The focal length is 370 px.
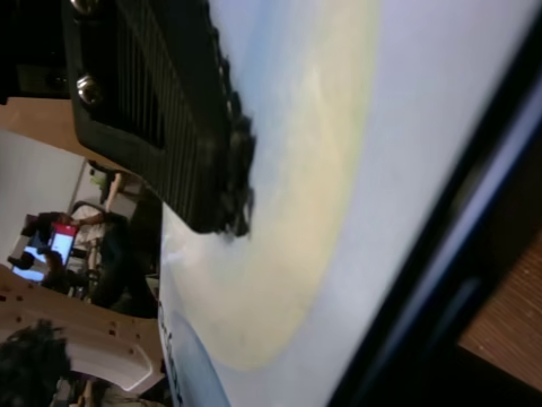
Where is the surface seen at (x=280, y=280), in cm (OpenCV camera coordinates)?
(0.1, 1.1, 5.4)

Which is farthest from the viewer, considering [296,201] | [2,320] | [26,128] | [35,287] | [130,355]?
[26,128]

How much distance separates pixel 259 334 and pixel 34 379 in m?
0.05

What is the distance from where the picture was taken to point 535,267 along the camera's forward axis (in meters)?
0.27

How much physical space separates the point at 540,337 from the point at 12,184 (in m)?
4.09

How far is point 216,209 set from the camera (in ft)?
0.20

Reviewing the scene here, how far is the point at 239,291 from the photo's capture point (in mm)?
65

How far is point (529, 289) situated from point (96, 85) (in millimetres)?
301

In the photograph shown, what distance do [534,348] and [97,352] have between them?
36.1 cm

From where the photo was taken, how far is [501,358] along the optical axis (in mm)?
272

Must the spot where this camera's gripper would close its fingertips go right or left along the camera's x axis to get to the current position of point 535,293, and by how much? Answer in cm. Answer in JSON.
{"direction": "right", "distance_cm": 18.9}

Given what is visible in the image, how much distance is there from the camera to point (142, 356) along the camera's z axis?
1.219 feet

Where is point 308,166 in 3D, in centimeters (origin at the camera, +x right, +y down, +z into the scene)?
(0.5, -0.5, 4.7)

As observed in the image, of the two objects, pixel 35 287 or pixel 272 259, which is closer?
pixel 272 259

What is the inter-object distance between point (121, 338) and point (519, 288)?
349 millimetres

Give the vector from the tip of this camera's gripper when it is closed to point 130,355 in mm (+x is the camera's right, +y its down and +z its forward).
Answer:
(-136, 122, 271)

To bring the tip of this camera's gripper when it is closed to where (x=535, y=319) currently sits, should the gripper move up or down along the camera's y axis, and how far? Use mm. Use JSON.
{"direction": "down", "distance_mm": 43}

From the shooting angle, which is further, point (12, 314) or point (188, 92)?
point (12, 314)

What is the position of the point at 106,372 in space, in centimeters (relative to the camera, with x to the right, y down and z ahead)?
(-16.8, 17.3, 36.0)

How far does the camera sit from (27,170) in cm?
337.7

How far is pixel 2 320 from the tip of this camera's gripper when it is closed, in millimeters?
300

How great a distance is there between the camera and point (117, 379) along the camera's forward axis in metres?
0.37

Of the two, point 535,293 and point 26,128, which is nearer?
point 535,293

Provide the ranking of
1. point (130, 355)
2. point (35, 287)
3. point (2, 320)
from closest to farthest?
1. point (2, 320)
2. point (35, 287)
3. point (130, 355)

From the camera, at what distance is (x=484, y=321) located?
0.29 metres

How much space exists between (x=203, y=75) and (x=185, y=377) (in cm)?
7.2

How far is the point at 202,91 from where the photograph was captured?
2.36 inches
